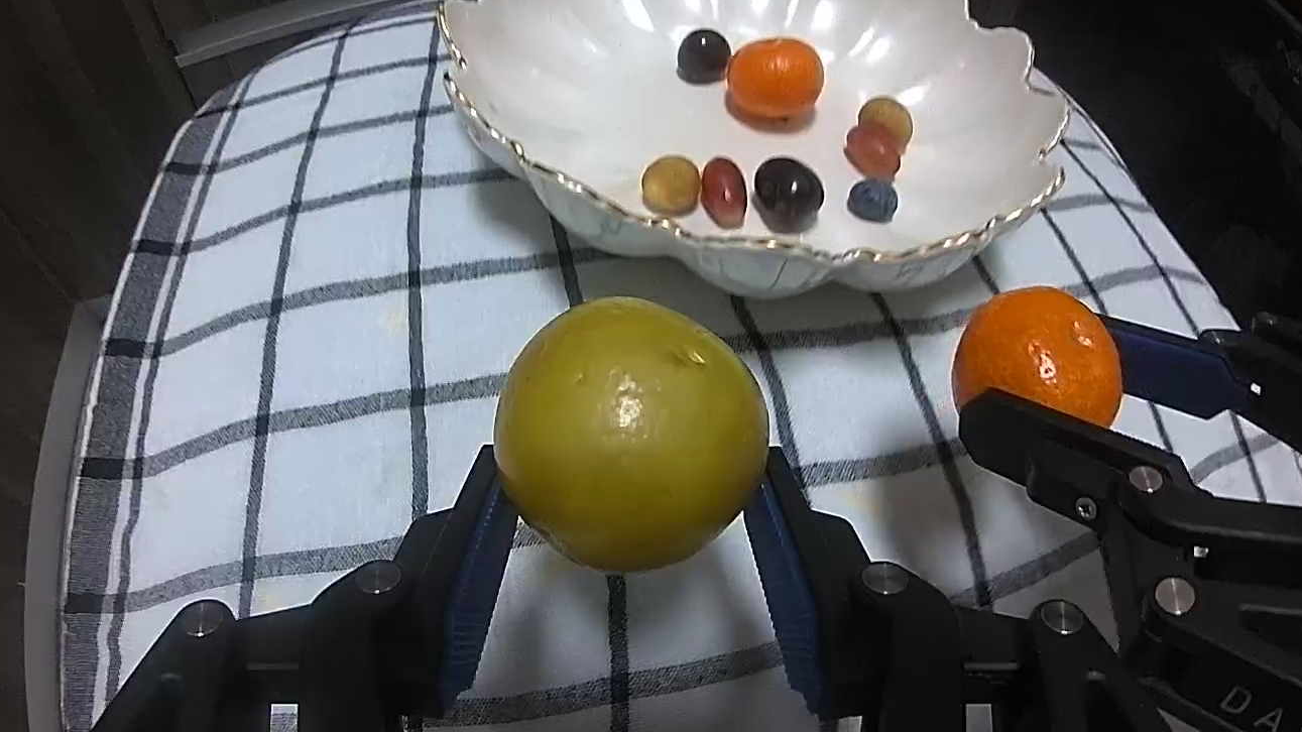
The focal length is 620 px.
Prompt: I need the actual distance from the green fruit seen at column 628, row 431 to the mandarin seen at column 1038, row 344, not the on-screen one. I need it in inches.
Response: 3.7 inches

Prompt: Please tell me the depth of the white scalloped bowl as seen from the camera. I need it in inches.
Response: 11.5 inches

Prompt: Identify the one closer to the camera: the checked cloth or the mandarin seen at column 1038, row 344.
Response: The mandarin

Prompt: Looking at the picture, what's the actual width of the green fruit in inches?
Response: 1.8 inches

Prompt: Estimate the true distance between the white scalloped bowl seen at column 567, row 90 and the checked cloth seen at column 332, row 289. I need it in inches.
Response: 5.8 inches

